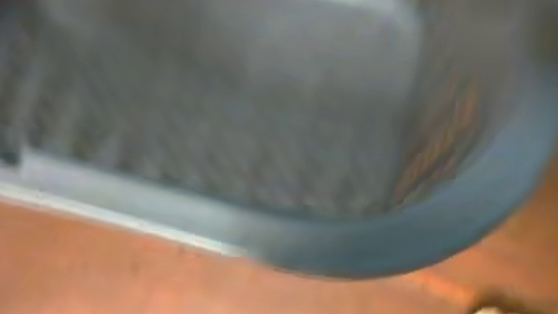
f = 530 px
The scene depth at the spot at column 135, row 212 is 163 mm.
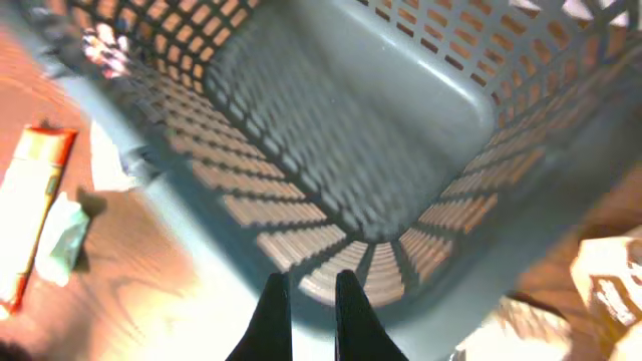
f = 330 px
The scene depth at the spot at column 512, row 283 is 126 mm.
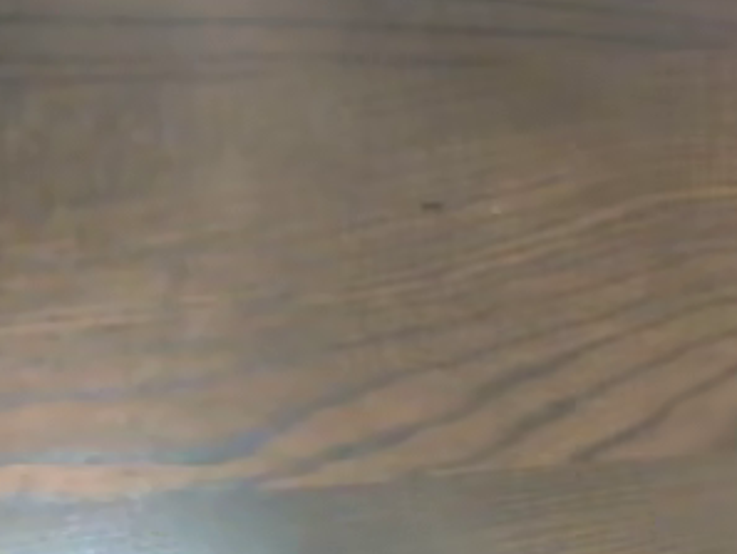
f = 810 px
The scene depth at the spot at column 63, row 354 is 354 mm.
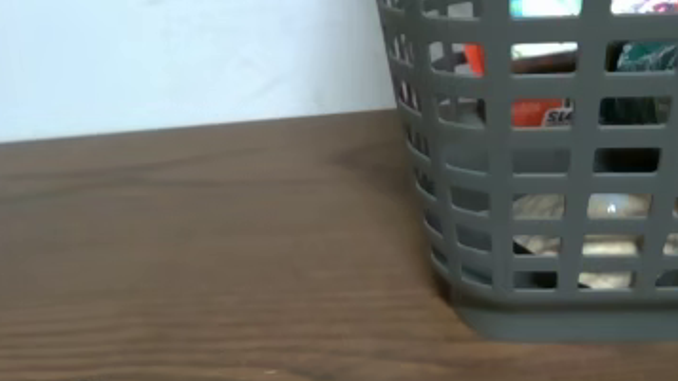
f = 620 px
The scene depth at the spot at column 365, row 368 is 328 mm.
